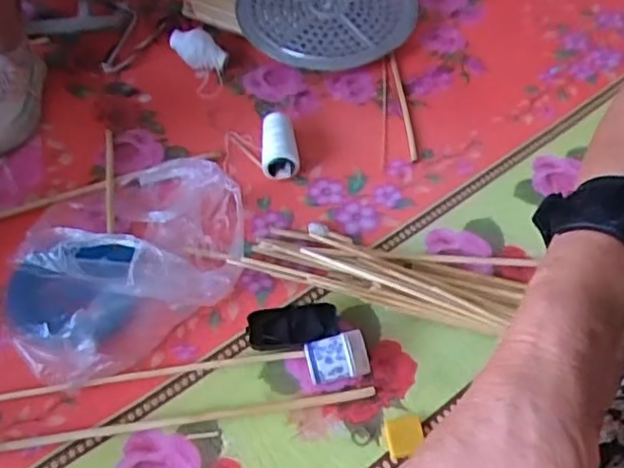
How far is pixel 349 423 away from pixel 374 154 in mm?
421

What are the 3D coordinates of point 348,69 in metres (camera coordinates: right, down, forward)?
(0.063, -0.285, 1.081)

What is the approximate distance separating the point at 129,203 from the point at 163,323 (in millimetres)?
196

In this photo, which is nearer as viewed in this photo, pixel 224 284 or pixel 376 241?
pixel 224 284

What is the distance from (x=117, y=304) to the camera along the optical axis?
0.745 m

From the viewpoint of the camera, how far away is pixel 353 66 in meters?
1.089

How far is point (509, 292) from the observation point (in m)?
0.792

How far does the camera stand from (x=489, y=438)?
0.719 ft

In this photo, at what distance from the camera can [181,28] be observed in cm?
103.3

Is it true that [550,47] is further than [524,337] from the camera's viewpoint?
Yes

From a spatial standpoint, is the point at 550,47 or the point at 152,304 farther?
the point at 550,47

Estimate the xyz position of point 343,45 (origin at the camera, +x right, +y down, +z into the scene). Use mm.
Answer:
(55, -327, 1081)

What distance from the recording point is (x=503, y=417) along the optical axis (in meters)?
0.221

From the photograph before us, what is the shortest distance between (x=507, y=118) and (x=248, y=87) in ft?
1.425

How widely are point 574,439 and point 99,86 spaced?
38.13 inches

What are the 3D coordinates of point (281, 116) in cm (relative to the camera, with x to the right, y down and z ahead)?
(-4.7, -17.9, 95.1)

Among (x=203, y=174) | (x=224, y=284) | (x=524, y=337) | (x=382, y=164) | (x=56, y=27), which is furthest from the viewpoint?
(x=56, y=27)

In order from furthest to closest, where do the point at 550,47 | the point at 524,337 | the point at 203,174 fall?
1. the point at 550,47
2. the point at 203,174
3. the point at 524,337

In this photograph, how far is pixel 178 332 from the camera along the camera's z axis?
30.06 inches

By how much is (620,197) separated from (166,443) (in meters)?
0.558

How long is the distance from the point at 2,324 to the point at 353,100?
635 millimetres

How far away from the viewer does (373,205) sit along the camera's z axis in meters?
0.898

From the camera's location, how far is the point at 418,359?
2.423ft
